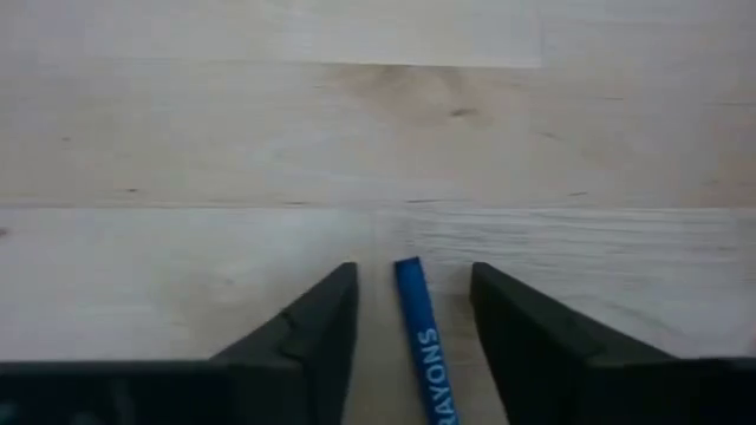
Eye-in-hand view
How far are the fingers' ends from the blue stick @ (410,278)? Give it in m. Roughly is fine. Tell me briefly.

About 0.01 m from the blue stick.

